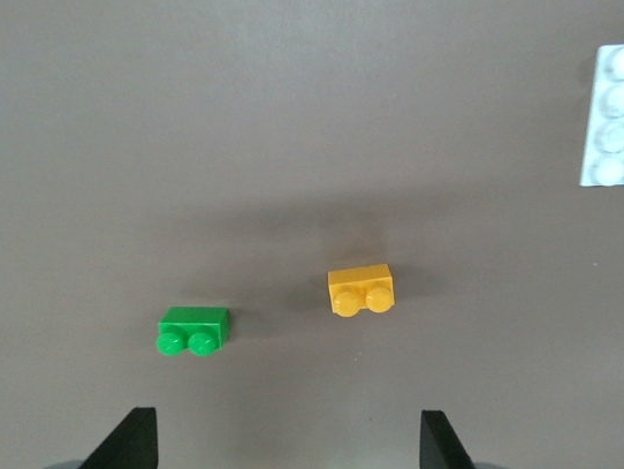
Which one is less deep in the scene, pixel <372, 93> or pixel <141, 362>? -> Pixel <372, 93>
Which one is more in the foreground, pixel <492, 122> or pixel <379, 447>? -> Pixel <492, 122>
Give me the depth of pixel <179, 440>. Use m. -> About 0.537 m
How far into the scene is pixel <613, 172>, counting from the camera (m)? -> About 0.420 m
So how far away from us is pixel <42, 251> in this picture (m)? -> About 0.467 m
